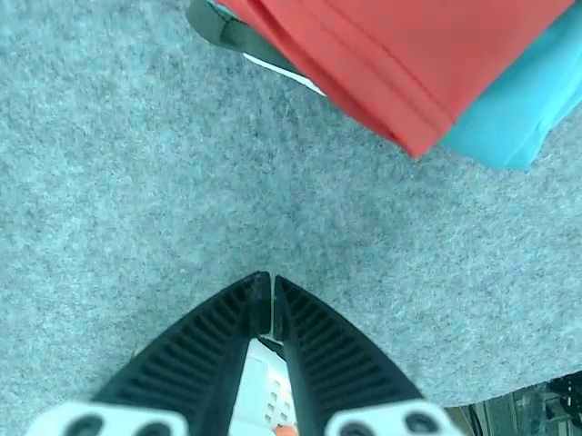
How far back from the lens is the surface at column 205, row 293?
From the viewpoint of this photo, the surface at column 205, row 293 is 0.239 metres away.
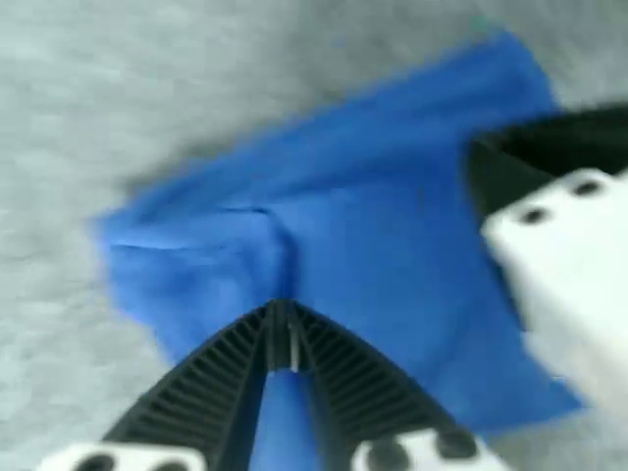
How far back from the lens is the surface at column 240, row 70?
From the viewpoint of this photo, the surface at column 240, row 70 is 0.177 metres away.
